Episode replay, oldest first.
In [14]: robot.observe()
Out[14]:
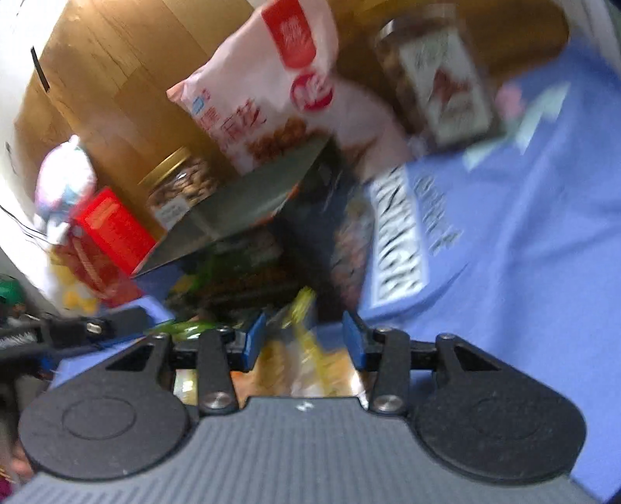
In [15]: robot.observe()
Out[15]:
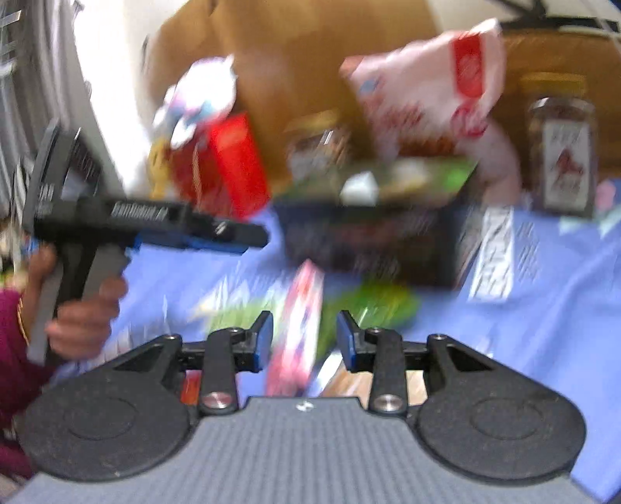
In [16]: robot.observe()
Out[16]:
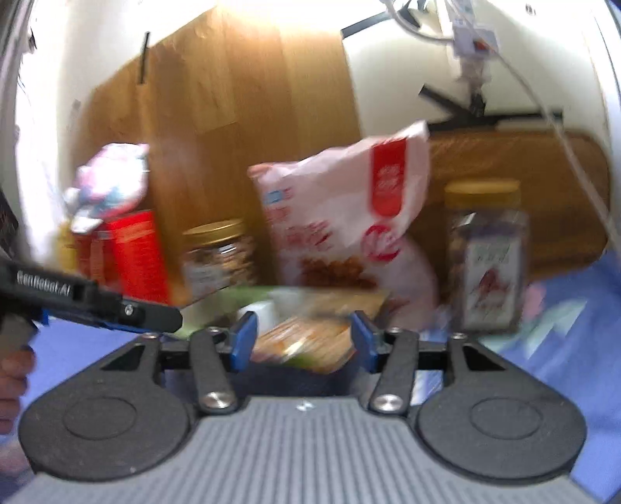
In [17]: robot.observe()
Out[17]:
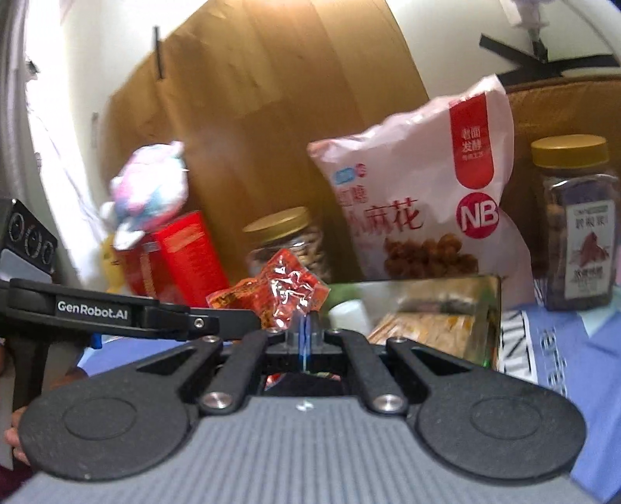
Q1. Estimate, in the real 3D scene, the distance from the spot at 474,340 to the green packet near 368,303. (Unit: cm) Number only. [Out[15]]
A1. 9.5

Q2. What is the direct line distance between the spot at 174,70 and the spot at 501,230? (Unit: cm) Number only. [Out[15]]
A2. 76.9

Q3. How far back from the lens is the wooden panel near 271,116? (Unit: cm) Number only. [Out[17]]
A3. 36.7

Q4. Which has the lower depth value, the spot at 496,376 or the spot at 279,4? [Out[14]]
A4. spot at 496,376

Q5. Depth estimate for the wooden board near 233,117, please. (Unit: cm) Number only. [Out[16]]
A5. 40.3

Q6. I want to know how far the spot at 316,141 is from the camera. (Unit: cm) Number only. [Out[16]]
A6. 37.8

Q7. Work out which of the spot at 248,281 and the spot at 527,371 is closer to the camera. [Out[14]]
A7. spot at 527,371

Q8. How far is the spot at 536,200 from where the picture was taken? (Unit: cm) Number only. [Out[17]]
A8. 21.7

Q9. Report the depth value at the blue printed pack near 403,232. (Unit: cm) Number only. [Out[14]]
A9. 18.7

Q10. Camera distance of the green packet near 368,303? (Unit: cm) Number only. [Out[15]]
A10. 23.3

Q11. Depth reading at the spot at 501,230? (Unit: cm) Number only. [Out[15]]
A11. 25.7

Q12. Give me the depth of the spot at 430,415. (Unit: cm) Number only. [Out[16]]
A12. 4.9

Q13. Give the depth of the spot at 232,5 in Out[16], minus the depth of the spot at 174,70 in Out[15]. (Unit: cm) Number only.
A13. -24.6

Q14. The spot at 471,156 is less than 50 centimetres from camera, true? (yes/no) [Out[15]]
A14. Yes.

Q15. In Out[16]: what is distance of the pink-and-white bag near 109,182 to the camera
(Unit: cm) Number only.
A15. 39.4

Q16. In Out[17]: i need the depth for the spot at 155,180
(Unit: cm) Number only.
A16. 39.5

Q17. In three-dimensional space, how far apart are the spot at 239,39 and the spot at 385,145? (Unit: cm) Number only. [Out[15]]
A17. 37.0

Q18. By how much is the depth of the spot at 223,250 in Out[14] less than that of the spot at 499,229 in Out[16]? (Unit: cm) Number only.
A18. 7.0

